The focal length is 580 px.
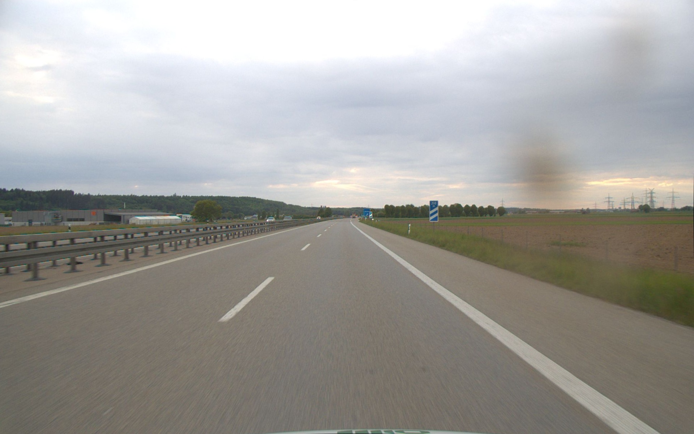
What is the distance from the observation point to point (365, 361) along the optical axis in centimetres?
627

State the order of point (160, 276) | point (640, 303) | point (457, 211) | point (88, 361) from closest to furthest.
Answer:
point (88, 361) < point (640, 303) < point (160, 276) < point (457, 211)

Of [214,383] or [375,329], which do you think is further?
[375,329]

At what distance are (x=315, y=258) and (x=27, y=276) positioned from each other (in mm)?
9463

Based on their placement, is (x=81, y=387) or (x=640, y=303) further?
(x=640, y=303)

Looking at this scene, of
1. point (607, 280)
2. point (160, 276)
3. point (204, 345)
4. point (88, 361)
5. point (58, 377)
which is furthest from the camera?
point (160, 276)

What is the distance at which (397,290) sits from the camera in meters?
12.5

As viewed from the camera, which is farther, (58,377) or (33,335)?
(33,335)

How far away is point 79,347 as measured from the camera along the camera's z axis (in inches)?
270

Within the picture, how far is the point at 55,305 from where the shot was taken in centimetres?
990

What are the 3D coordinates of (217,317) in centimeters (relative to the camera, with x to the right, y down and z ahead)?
(-208, 152, 897)

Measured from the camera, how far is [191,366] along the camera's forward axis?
6003 mm

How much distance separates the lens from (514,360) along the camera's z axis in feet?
20.8

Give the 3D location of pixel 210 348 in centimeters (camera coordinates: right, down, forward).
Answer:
(-167, 151, 684)

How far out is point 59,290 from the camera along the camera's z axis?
38.9 ft

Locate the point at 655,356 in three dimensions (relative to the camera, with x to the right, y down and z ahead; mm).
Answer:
(3461, 1556, 6680)

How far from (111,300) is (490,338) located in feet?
22.6

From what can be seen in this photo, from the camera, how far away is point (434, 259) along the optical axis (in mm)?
21452

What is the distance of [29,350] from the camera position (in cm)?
665

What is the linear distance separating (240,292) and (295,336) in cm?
461

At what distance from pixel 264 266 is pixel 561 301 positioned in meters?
9.59

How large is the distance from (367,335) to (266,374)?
230 centimetres

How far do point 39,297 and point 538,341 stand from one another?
8.91 m
